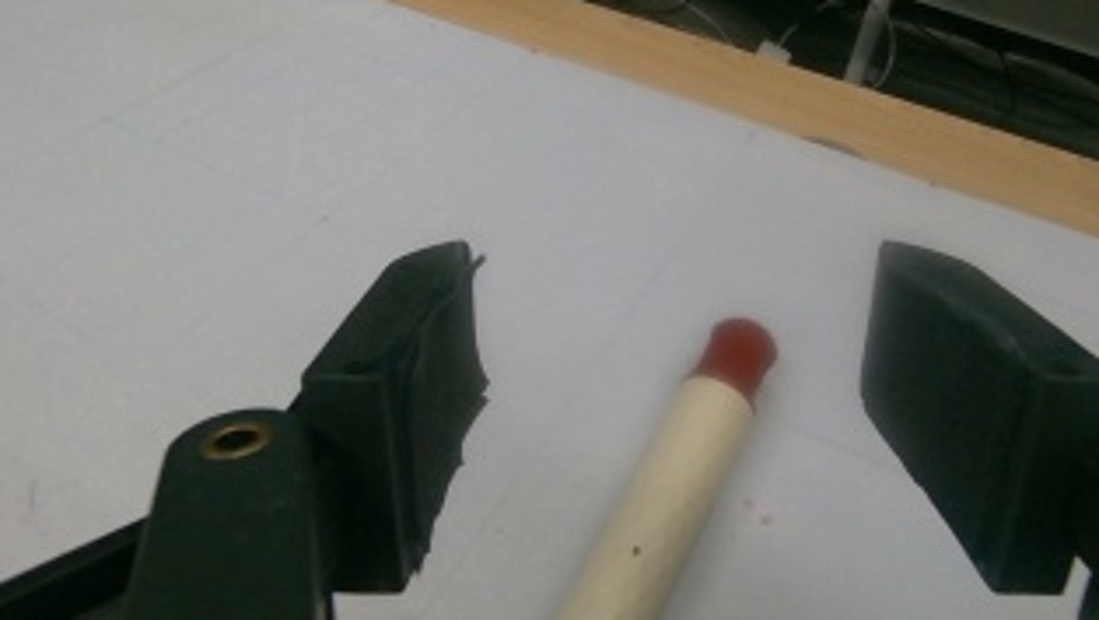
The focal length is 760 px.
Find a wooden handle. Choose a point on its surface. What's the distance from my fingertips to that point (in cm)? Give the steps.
Where the fingertips would meet: at (671, 320), depth ≈ 11.2 cm
Wooden handle: at (659, 523), depth ≈ 18.5 cm
Ahead = object depth − fingertip depth = 18.5 − 11.2 = 7.3 cm
Right of the fingertips ≈ 0.3 cm
Down from the fingertips ≈ 5.4 cm
Straight-line distance = √(ahead² + right² + down²) = √(7.3² + 0.3² + 5.4²) = 9.1 cm
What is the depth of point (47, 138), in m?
0.309
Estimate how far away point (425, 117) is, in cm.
33.8
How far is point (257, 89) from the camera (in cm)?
34.5
